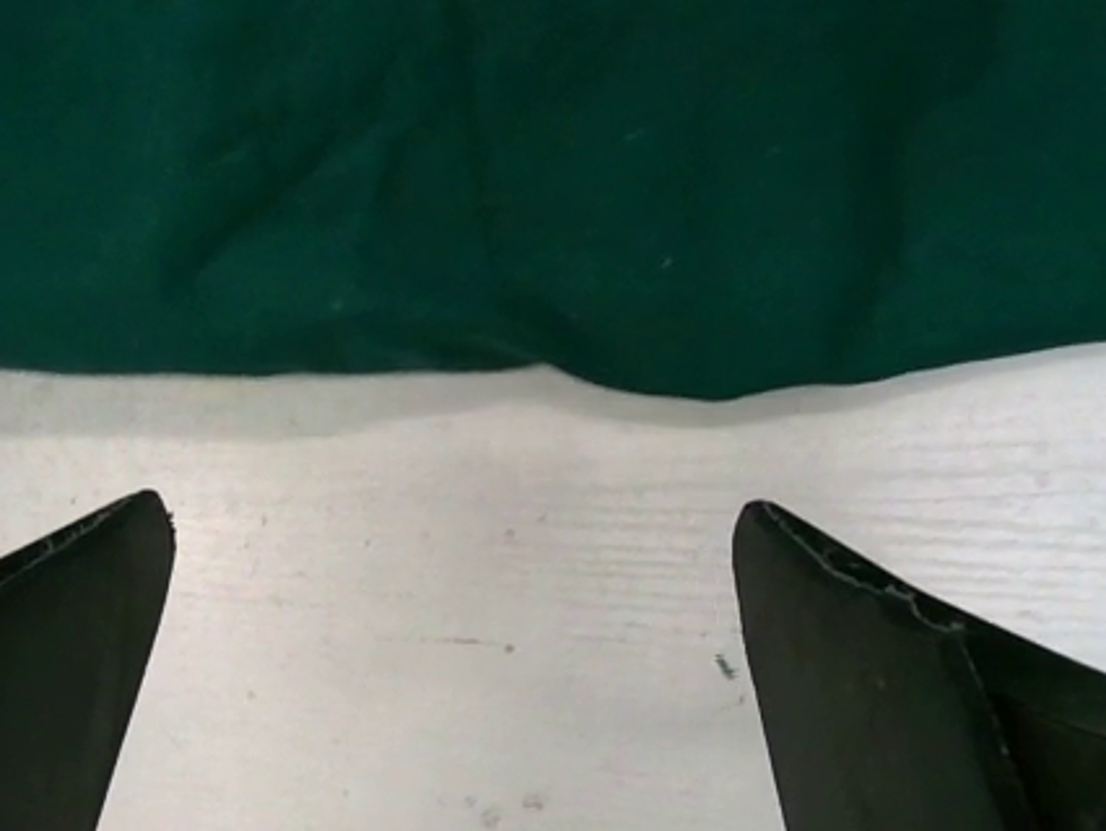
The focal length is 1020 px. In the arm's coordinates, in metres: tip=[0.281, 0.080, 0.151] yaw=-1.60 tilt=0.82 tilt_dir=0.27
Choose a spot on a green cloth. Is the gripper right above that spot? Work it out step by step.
Green cloth: pixel (707, 84)
Where the gripper would land: (621, 416)
Gap right in the image ~ 0.025 m
Gap up in the image ~ 0.082 m
Image right, in the arm's axes = (cos(yaw), sin(yaw)) = (cos(-1.60), sin(-1.60)) = (-0.029, -1.000)
Image up, in the arm's axes = (-sin(yaw), cos(yaw)) = (1.000, -0.029)
Move = gap right * image right + gap up * image up = 0.025 * (-0.029, -1.000) + 0.082 * (1.000, -0.029) = (0.081, -0.027) m
Goal = tip + move = (0.281, 0.080) + (0.081, -0.027) = (0.362, 0.053) m
Length of the move = sqrt(0.081**2 + (-0.027)**2) = 0.085 m
Lined up (within 0.02 m)? 0.085 >= 0.02, so no
